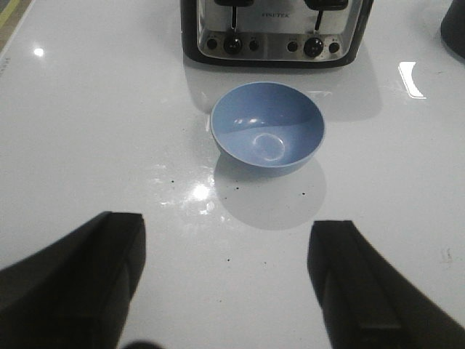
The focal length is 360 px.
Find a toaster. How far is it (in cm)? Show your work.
Position in the image: (262, 33)
Edges: (182, 34), (362, 34)
Size in the image = 362 - 182 = 180 px
Real size ≈ 25.4 cm
Depth = focal length · real size / size in the image = 360 · 25.4 / 180 = 50.8 cm
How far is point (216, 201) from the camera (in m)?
0.417
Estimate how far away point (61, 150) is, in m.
0.457
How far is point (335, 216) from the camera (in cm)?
40.8
